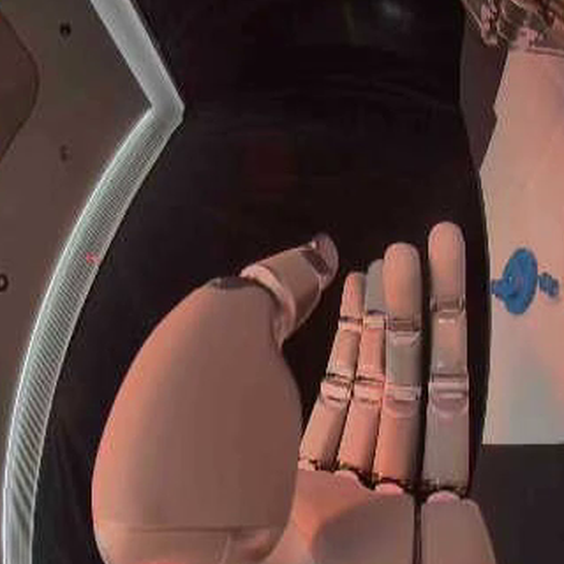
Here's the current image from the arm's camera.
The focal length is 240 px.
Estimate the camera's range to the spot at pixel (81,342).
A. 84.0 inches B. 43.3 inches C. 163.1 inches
B
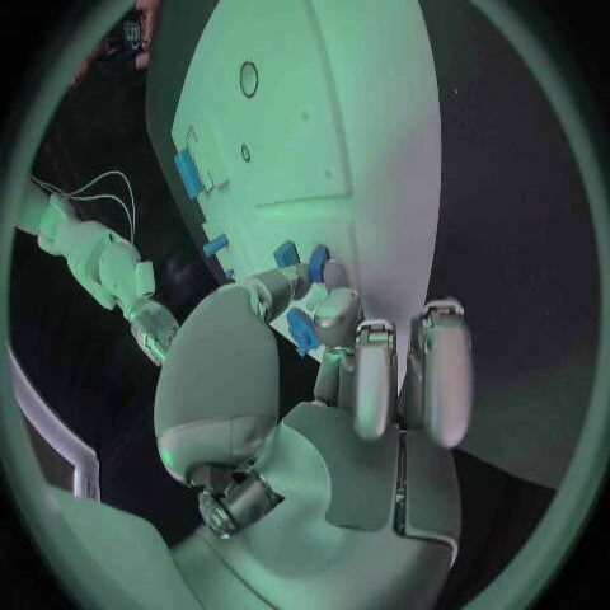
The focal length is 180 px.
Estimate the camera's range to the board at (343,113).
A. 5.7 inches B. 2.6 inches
B
